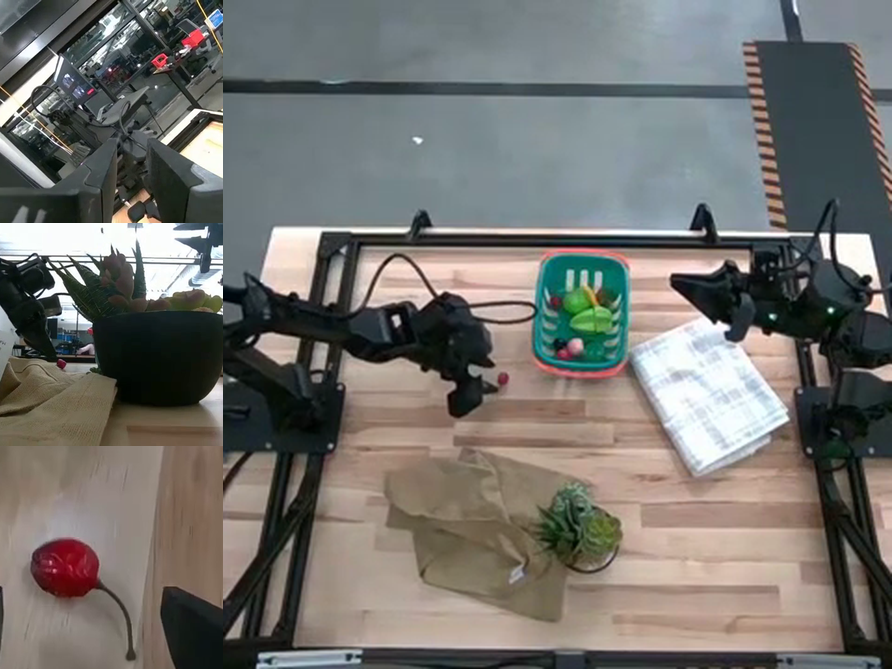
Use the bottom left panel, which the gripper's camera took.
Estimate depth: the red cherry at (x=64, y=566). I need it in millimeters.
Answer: I'd say 117 millimeters.
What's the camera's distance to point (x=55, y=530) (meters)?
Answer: 0.136 meters, roughly.
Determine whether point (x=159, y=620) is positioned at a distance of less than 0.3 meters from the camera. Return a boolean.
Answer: true
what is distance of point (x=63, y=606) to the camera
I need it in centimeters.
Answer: It's roughly 12.9 centimeters from the lens.
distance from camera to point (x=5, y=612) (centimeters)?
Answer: Around 12.1 centimeters.
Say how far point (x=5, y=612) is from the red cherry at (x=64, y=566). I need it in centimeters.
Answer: About 2.8 centimeters.
